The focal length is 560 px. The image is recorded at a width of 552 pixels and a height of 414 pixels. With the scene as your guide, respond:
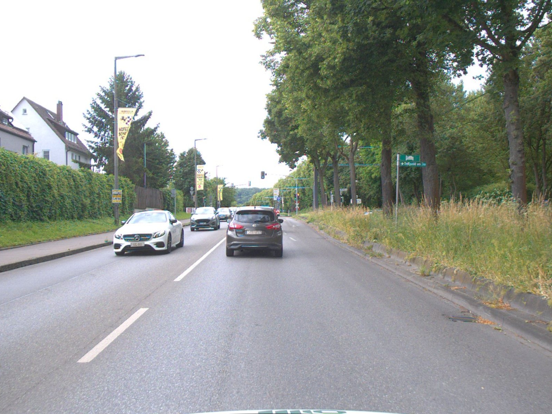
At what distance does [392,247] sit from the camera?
1595 centimetres

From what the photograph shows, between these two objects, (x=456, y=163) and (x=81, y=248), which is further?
(x=456, y=163)

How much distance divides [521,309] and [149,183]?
54.3m

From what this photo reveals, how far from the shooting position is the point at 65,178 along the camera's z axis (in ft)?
106

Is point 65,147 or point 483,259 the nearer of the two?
point 483,259

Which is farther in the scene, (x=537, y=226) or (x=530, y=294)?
(x=537, y=226)

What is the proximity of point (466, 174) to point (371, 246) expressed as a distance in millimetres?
42859

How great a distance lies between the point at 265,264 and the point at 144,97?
48243 mm

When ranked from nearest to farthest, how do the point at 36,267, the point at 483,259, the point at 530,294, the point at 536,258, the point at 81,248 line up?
the point at 530,294 → the point at 536,258 → the point at 483,259 → the point at 36,267 → the point at 81,248

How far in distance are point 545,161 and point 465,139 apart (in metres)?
13.0

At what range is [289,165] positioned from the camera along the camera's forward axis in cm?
5220

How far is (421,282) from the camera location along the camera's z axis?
37.6 feet

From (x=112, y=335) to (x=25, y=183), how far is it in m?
22.2

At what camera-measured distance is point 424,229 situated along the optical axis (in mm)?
13525

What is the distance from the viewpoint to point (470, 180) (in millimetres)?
57387

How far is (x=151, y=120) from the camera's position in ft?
195

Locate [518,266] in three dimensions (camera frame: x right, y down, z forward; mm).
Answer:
(3791, 886, 8739)

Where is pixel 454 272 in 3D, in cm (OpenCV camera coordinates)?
(348, 120, 1088)

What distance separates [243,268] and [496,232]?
246 inches

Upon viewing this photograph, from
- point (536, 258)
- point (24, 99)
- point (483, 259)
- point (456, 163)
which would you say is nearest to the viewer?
point (536, 258)

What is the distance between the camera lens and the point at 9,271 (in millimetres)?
14812

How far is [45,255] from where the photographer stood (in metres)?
17.9

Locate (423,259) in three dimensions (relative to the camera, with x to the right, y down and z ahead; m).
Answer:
(3.08, 1.04, 11.67)
